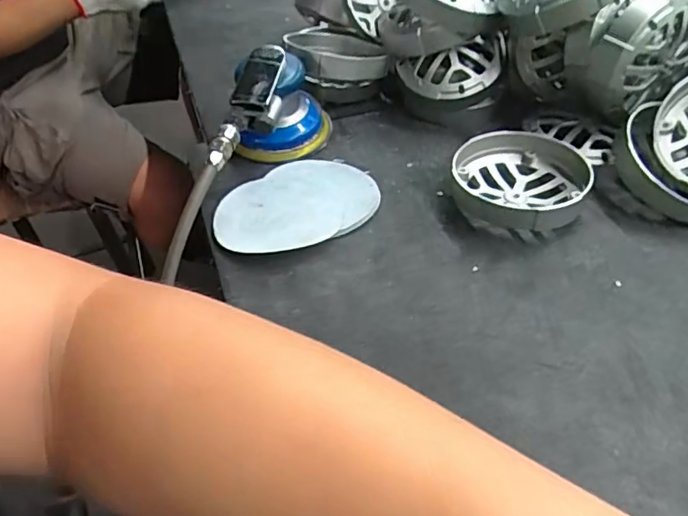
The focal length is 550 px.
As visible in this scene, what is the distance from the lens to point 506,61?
0.597m

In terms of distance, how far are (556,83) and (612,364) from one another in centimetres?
33.0

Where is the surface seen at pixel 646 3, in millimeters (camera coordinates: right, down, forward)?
(263, -221, 481)

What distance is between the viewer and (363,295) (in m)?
0.449

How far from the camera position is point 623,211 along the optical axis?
515 millimetres

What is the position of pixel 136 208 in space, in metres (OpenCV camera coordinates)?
(-0.324, -0.077, 0.865)

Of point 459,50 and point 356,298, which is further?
point 459,50

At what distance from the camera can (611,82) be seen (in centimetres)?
49.4

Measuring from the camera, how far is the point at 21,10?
795 mm

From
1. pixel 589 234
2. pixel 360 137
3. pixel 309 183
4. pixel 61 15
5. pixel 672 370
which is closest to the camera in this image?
pixel 672 370

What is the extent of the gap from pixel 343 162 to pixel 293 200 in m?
0.077

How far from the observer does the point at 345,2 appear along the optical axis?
2.139 ft

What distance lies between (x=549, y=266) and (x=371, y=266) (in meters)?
0.150

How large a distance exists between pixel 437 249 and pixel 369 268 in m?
0.063

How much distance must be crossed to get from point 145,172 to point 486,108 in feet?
1.680

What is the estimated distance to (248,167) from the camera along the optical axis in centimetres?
57.5

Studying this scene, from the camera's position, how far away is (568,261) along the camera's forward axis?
0.466 meters

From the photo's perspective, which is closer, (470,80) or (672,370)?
(672,370)

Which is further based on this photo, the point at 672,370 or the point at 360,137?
the point at 360,137

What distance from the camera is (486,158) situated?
54.2 centimetres

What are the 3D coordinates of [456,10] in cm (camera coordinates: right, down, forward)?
(11.5, -25.3, 56.5)

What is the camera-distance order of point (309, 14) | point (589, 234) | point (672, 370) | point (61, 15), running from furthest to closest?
1. point (61, 15)
2. point (309, 14)
3. point (589, 234)
4. point (672, 370)

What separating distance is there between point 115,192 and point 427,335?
0.632 meters
